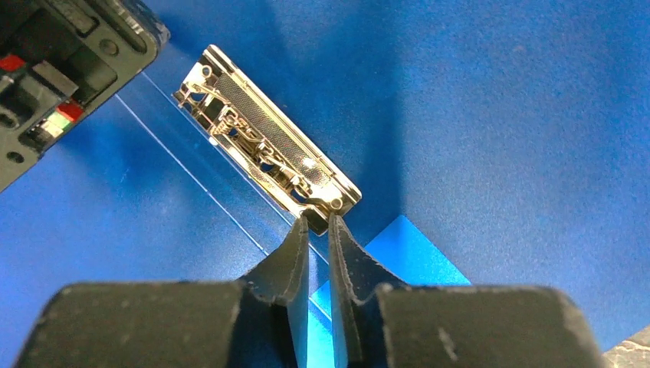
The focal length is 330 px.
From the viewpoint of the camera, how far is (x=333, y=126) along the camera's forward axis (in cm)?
14.6

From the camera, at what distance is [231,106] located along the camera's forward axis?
5.96 inches

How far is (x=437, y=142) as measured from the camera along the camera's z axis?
13.9 centimetres

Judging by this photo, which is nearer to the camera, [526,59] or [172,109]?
[526,59]

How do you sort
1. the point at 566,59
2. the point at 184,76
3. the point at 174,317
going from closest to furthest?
the point at 174,317, the point at 566,59, the point at 184,76

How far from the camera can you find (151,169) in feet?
0.54

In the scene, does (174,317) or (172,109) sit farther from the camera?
(172,109)

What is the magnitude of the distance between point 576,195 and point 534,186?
1.6 centimetres

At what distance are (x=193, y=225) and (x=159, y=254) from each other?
26mm

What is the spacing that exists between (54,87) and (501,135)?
15.3 cm

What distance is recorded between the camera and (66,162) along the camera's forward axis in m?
0.17

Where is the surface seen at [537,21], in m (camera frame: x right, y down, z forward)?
(0.083, -0.064, 0.128)

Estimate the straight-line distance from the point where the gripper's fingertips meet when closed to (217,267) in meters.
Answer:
0.06

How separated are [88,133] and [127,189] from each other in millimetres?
35

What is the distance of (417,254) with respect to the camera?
14.5 centimetres

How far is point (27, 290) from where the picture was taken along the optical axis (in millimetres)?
186

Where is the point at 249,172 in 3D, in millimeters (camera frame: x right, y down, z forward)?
(-34, -6, 154)

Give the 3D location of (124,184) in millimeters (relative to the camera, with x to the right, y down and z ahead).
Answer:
(-101, -1, 168)

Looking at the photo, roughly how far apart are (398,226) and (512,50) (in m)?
0.08

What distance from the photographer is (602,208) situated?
131 mm

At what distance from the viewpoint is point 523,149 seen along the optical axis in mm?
134

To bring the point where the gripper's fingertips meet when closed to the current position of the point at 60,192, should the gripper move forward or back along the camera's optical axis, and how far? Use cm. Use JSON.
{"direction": "forward", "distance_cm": 2.6}

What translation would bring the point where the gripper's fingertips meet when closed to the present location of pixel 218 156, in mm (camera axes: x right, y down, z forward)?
(-48, -31, 7)

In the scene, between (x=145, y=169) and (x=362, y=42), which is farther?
(x=145, y=169)

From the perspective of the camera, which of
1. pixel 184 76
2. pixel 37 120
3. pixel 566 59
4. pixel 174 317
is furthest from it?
pixel 184 76

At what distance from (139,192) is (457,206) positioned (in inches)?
6.01

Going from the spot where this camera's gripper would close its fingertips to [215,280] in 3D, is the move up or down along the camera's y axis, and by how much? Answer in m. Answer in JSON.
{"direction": "down", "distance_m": 0.030}
